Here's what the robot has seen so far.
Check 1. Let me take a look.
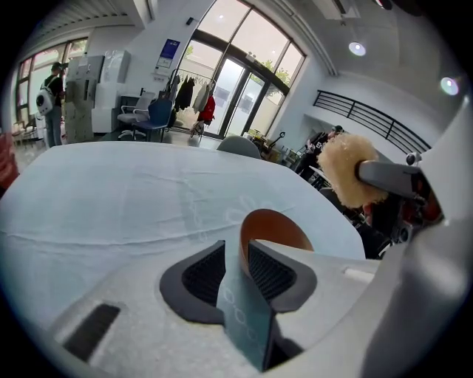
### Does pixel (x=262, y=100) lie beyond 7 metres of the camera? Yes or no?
No.

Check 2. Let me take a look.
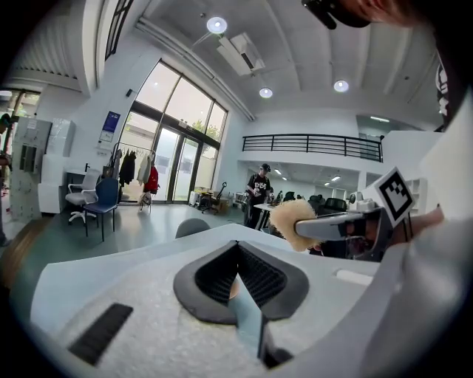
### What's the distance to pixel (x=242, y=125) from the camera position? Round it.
Its depth is about 5.3 metres.

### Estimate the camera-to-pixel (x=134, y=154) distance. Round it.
Looks like 2.1 metres.

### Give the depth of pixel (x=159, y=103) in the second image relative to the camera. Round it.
It's about 2.5 metres away.

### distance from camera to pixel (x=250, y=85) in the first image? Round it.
Roughly 2.7 metres.

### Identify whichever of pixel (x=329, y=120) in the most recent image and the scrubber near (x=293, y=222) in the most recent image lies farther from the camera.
The more distant is pixel (x=329, y=120) in the most recent image.

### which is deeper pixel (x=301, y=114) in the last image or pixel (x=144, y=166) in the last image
Looks like pixel (x=301, y=114) in the last image.

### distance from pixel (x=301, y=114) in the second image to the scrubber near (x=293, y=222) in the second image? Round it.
Somewhere around 5.6 metres.

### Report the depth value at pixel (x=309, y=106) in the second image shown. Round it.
Approximately 3.7 metres.

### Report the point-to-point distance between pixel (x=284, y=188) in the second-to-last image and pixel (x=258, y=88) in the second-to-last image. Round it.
I get 4.0 metres.

